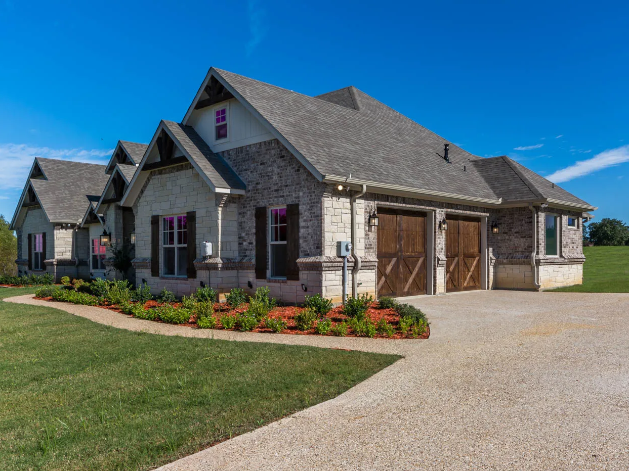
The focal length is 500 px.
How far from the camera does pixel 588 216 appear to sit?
2322 cm

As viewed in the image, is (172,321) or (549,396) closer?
(549,396)

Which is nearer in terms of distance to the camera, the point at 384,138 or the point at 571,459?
the point at 571,459

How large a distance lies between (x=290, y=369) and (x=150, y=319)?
6454 millimetres

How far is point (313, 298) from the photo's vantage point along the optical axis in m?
11.8

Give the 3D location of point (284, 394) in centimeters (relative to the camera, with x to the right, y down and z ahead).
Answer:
(-36, 189, 588)

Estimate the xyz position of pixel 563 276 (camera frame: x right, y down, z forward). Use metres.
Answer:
(9.64, 1.60, 19.46)

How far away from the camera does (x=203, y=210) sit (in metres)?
14.8

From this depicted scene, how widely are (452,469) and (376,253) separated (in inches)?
412

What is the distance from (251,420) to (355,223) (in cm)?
880

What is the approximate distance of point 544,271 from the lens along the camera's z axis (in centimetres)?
1835

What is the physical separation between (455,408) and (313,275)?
304 inches

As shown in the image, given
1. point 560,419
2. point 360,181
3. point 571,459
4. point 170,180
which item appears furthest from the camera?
point 170,180

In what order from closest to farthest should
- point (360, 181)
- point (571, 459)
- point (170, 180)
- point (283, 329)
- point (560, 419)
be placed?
point (571, 459) → point (560, 419) → point (283, 329) → point (360, 181) → point (170, 180)

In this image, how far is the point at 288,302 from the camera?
13471mm

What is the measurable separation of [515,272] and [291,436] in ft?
51.2

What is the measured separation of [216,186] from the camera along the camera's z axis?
45.5ft

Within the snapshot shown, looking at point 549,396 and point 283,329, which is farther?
point 283,329

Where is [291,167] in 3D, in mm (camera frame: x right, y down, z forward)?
(-639, -1874, 13519)

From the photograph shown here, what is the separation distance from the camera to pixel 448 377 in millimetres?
6474

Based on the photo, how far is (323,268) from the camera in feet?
41.4

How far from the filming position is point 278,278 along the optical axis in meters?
13.8

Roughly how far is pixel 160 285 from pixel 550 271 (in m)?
14.1
